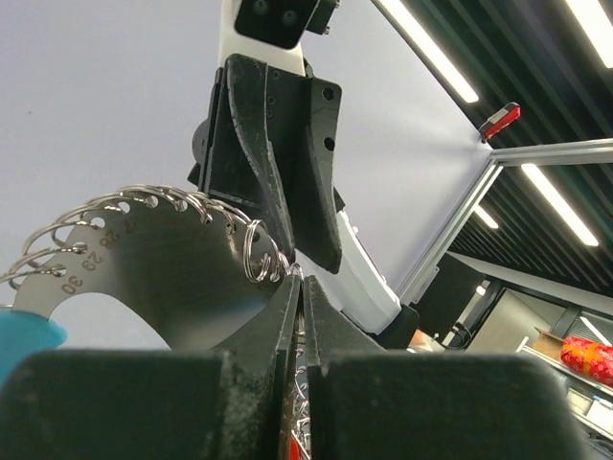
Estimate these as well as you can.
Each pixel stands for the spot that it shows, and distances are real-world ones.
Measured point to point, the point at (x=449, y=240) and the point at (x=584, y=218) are 248.6 cm apart.
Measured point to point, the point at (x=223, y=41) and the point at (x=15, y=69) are 56.1 cm apart.
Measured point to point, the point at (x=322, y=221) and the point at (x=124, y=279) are 9.4 cm apart.
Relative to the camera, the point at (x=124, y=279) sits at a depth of 15.1 cm.
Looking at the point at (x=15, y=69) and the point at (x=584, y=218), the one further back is the point at (x=584, y=218).
